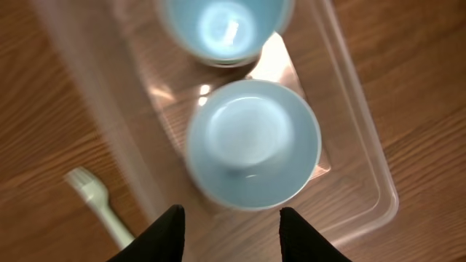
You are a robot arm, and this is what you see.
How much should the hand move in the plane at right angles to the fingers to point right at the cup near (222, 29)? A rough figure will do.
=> The gripper is lined up with the cup near (222, 29) once it moves 0.01 metres to the left and 0.06 metres up.
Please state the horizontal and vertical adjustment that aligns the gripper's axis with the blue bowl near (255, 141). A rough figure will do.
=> In the end effector's frame, pointing the fingers straight at the blue bowl near (255, 141) calls for a shift of 0.02 metres to the right and 0.05 metres down.
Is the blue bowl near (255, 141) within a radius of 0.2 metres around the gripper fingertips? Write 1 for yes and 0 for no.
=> 1
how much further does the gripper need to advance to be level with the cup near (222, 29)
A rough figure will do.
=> Along the gripper's pointing direction, the cup near (222, 29) lies ahead of the fingertips by 0.16 metres.
